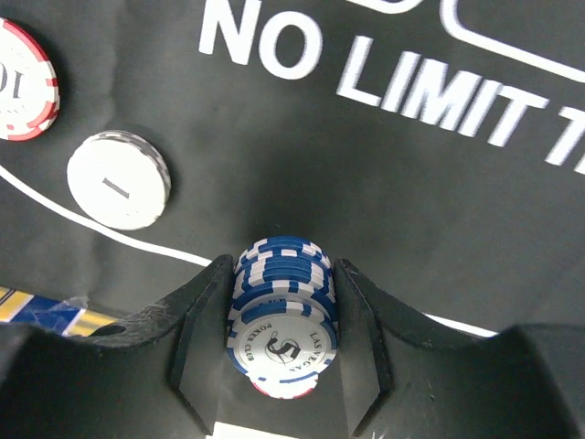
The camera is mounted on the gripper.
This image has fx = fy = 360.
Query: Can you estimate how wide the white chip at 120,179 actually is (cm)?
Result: 4.0 cm
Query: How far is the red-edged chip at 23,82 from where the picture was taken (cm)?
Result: 13.0 cm
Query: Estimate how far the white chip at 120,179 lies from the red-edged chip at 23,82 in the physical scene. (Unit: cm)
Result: 4.7 cm
